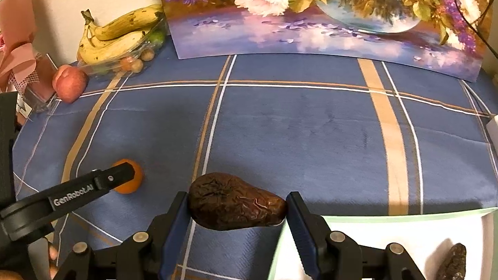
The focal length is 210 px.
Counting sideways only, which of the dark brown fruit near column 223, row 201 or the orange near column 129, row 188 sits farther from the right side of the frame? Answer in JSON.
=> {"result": "the orange"}
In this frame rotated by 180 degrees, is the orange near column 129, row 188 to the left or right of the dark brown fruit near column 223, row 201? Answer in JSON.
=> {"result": "right"}
